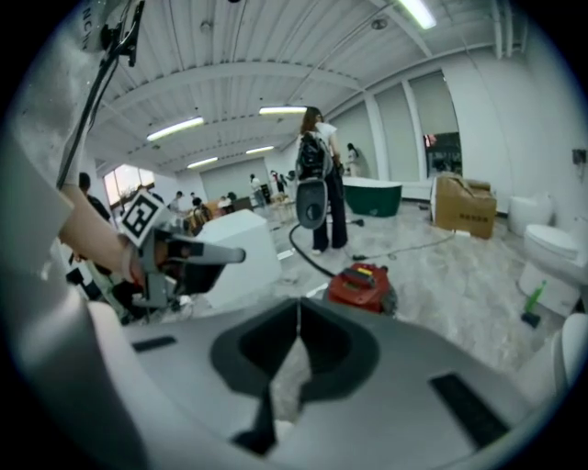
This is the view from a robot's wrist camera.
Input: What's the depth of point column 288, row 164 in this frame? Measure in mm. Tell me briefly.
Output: Point column 288, row 164 has a depth from the camera of 6482 mm.
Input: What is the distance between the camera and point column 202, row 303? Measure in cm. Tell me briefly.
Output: Point column 202, row 303 appears at a camera distance of 113.0 cm.
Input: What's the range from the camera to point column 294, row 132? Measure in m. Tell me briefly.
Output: The camera is separated from point column 294, row 132 by 5.214 m.
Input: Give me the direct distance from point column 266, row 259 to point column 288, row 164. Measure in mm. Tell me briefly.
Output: The distance of point column 266, row 259 from point column 288, row 164 is about 6346 mm.
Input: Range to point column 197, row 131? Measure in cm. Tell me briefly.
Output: Point column 197, row 131 has a depth from the camera of 284.1 cm.
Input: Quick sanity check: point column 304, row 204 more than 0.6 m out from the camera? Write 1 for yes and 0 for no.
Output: 1
